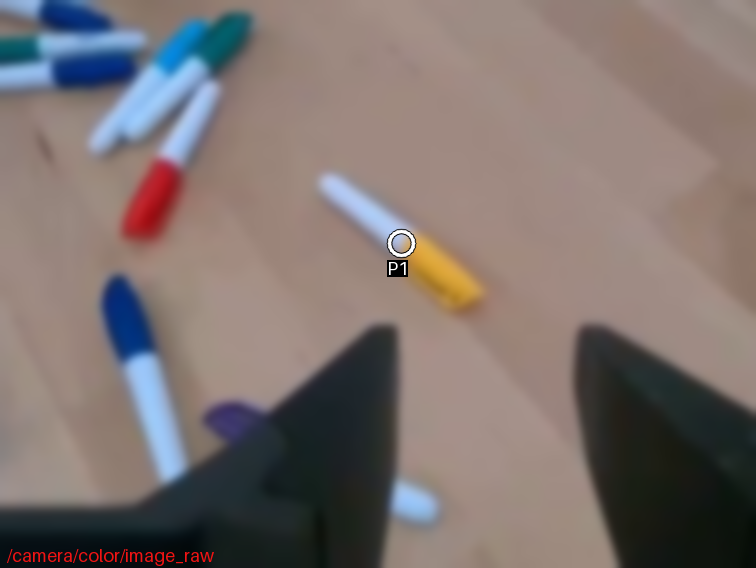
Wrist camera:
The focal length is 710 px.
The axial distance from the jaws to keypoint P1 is 17.4 cm.
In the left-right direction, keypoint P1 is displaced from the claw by 2.6 cm to the left.
